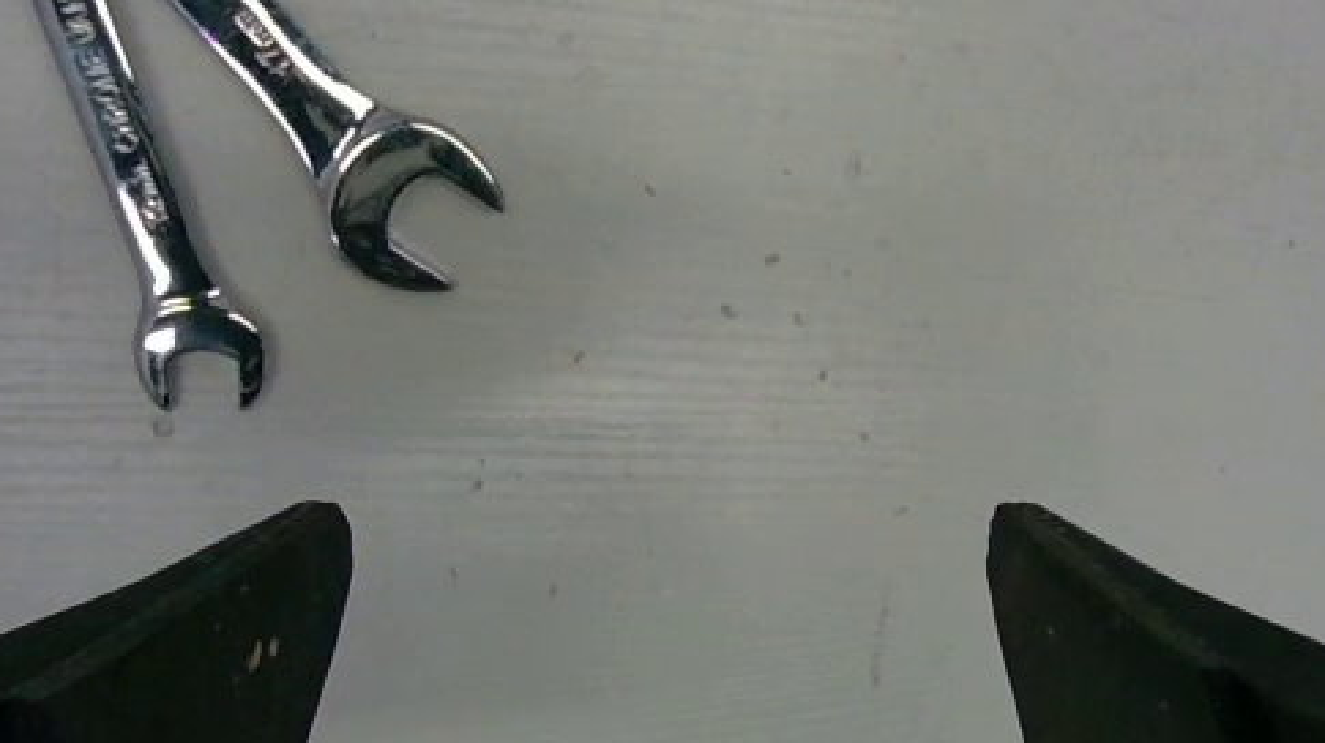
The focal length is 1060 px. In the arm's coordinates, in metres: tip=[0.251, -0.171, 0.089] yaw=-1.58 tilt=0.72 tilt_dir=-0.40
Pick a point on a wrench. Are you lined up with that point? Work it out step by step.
Wrench: at (107, 113)
Where the gripper would land if lowered vertically: (539, 381)
Gap right in the picture: about -0.079 m
Gap up in the picture: about 0.056 m
Picture right, in the arm's axes = (cos(yaw), sin(yaw)) = (cos(-1.58), sin(-1.58)) = (-0.009, -1.000)
Picture up, in the arm's axes = (-sin(yaw), cos(yaw)) = (1.000, -0.009)
Move = gap right * picture right + gap up * picture up = -0.079 * (-0.009, -1.000) + 0.056 * (1.000, -0.009) = (0.057, 0.078) m
New position = tip + move = (0.251, -0.171) + (0.057, 0.078) = (0.308, -0.093) m
Distance to move = sqrt(0.057^2 + 0.078^2) = 0.097 m
Lined up (within 0.02 m)? 0.097 >= 0.02, so no
